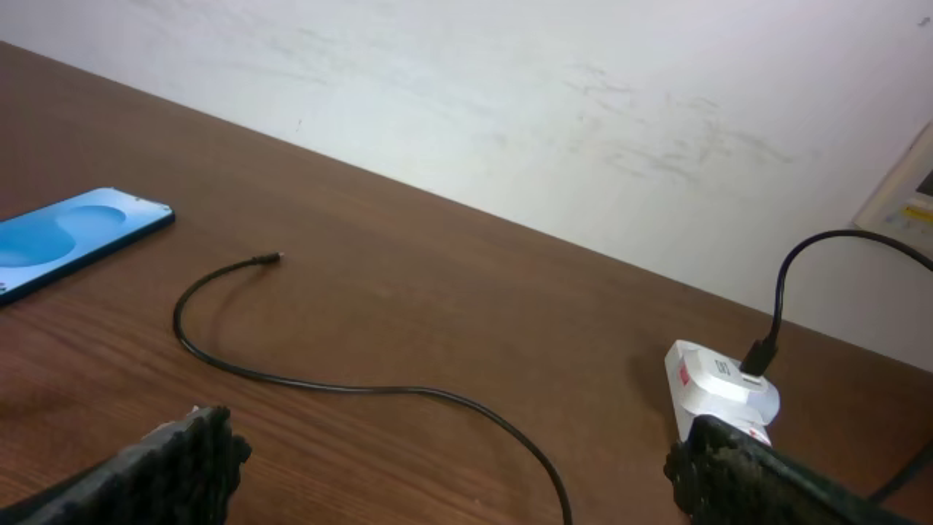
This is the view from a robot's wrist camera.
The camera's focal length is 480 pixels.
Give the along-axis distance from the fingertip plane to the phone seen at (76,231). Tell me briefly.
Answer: That'd be 26.9cm.
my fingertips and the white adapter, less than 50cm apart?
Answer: yes
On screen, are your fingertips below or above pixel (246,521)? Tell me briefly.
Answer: In the 2D image, the fingertips are above pixel (246,521).
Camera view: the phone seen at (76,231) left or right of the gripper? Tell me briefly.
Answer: From what I can see, left.
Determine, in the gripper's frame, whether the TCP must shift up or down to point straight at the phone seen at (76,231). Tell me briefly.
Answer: Go down.
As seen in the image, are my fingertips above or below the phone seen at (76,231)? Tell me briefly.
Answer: In the image, the fingertips are below the phone seen at (76,231).
